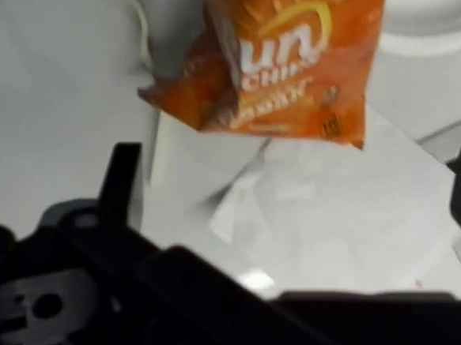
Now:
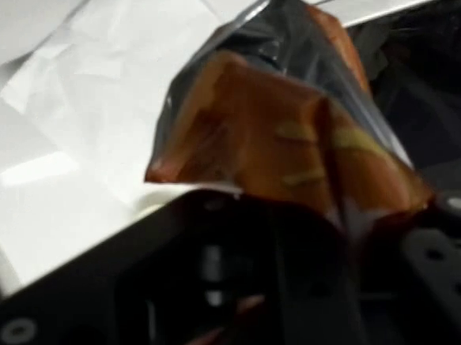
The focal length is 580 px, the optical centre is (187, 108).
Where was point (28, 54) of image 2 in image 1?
[228, 186]
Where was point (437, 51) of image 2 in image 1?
out of view
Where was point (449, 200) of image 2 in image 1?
on the gripper
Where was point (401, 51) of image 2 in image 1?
out of view
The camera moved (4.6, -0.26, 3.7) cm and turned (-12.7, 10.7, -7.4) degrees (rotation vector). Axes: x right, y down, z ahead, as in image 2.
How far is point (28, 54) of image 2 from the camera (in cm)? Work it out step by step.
Match in image 1: (228, 186)
Lens distortion: small
Without the rotation = (228, 186) rotated by (12.7, -10.7, 7.4) degrees = (117, 54)
Shift in x = 117 − 28 = 89 px
Pixels from centre = 117 − 187 = -70 px
Depth = (focal length × move right − pixels from centre × move ahead) ÷ shift = (580 × 4.6 − (-70) × 3.7) ÷ 89 = (2668 − (-259)) ÷ 89 = 2927 ÷ 89 = 32.9 cm
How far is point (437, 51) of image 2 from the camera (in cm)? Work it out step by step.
Match in image 1: out of view, so can't triangulate
Depth by eye ≈ 68.0 cm
